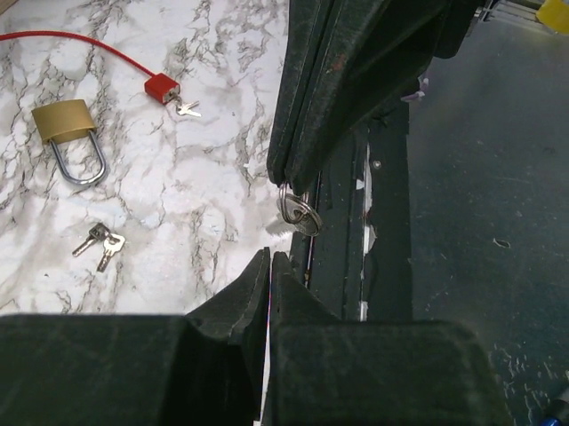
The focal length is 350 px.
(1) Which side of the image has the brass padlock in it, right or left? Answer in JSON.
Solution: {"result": "left"}
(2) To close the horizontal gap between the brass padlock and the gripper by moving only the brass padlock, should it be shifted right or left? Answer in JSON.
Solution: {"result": "right"}
